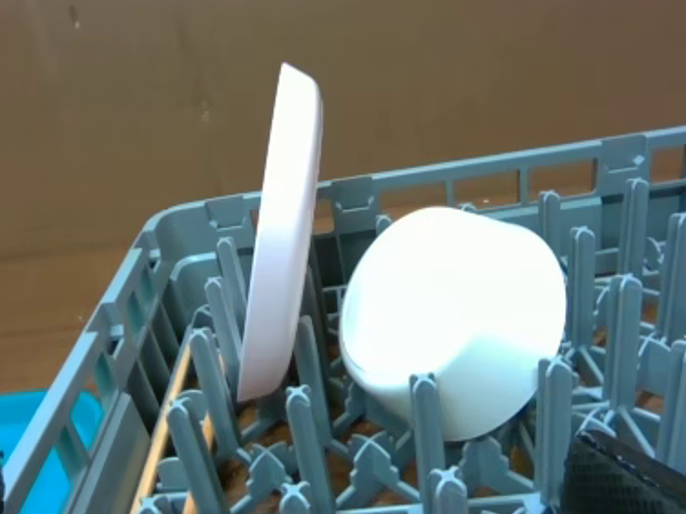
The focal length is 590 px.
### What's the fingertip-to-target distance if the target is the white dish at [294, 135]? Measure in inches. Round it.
7 in

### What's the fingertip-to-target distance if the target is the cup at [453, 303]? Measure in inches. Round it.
7 in

